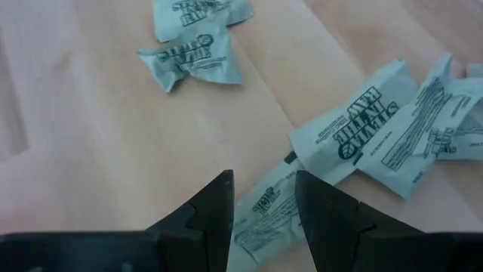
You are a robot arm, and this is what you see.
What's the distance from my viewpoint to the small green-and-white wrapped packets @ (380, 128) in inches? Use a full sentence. Looking through the camera, the small green-and-white wrapped packets @ (380, 128) is about 4.2 inches away.
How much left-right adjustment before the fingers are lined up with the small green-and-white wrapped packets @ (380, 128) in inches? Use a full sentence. The left/right gap between the gripper fingers and the small green-and-white wrapped packets @ (380, 128) measures 2.0 inches to the right.
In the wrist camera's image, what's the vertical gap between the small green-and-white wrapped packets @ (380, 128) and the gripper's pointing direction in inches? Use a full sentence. In the end effector frame, the vertical misalignment between the approach axis and the small green-and-white wrapped packets @ (380, 128) is 0.9 inches up.
